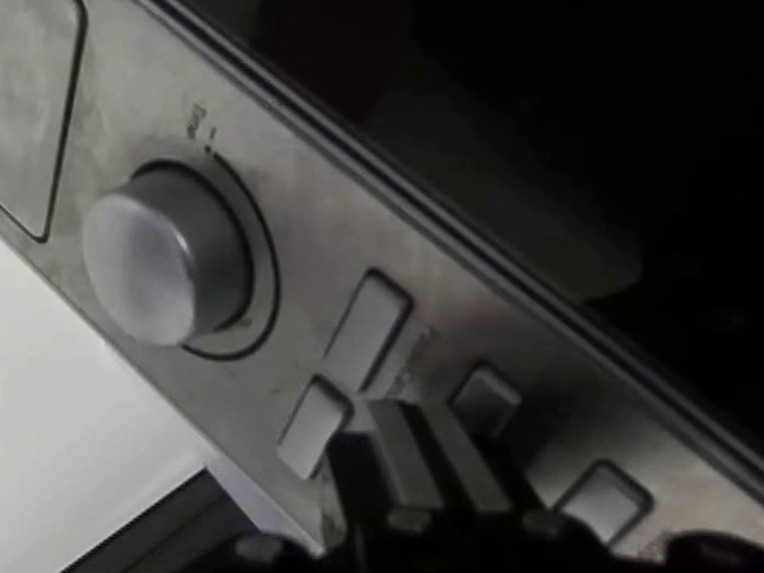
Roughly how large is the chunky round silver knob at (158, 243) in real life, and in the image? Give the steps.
Physical size ≈ 3.0 cm
Edges: (123, 185), (212, 333)
Apparent size = √((212 − 123)² + (333 − 185)²) = 173 px
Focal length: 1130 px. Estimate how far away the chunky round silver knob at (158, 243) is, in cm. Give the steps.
Depth = focal length × physical size / apparent size = 1130 × 3.0 / 173 = 19.6 cm
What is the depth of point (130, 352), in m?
0.237
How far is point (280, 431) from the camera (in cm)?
21.2
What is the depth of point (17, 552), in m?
0.531
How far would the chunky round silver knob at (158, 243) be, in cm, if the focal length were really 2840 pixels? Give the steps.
Depth = focal length × physical size / apparent size = 2840 × 3.0 / 173 = 49.2 cm
